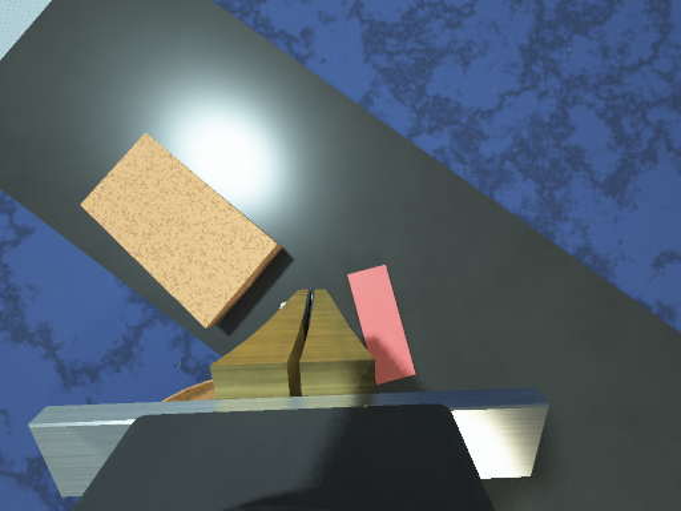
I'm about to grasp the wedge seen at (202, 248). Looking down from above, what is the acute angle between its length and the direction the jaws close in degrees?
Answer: 41°.
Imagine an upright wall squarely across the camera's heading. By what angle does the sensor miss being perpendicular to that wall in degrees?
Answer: 4°.
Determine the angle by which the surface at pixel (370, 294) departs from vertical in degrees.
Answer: 90°.
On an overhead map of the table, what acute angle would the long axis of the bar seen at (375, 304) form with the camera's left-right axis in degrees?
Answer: 75°.
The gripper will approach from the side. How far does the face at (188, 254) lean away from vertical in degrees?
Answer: 80°.
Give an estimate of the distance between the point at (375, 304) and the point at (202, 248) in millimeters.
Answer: 120 mm.
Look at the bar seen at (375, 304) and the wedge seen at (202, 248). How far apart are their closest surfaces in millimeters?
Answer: 49 mm.
